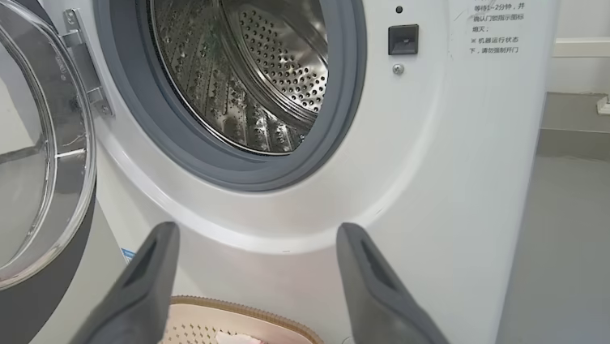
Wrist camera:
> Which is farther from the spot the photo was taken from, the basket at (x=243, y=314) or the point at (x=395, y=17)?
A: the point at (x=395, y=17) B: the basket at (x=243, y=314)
B
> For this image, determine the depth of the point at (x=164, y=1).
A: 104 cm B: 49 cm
B
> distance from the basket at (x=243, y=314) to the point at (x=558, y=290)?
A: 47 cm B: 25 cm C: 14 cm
A
